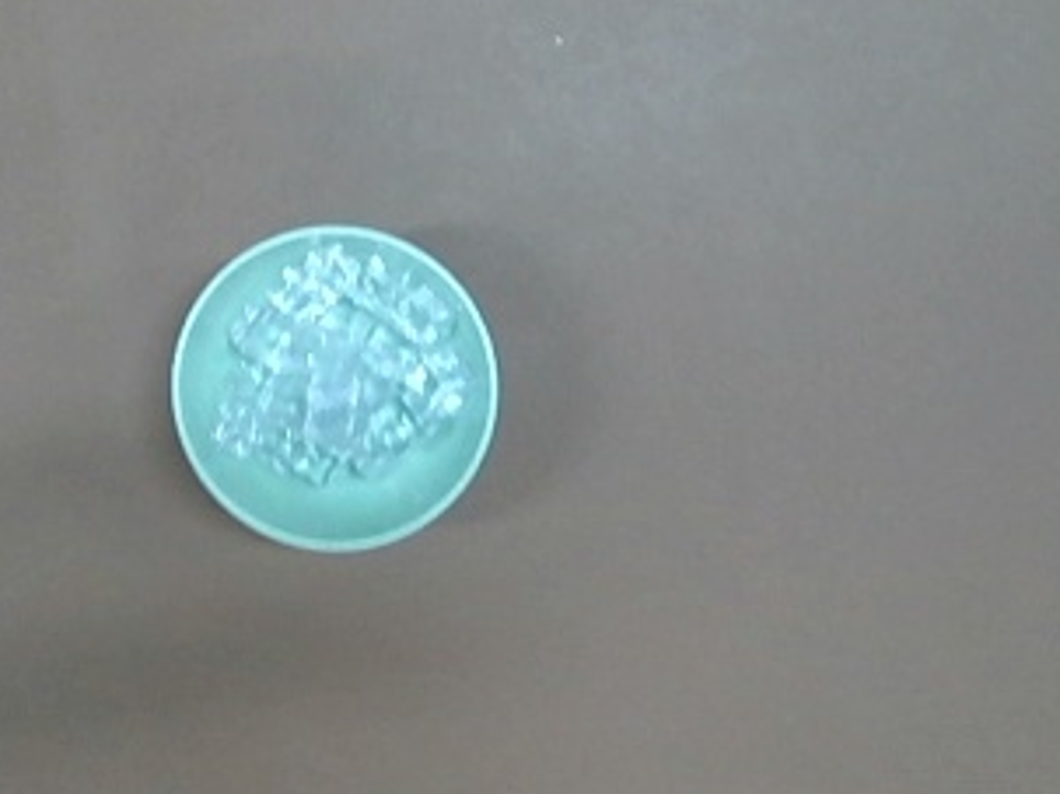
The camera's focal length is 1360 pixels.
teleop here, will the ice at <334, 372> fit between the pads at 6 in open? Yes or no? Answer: yes
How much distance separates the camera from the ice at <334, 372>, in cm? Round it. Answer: 58 cm
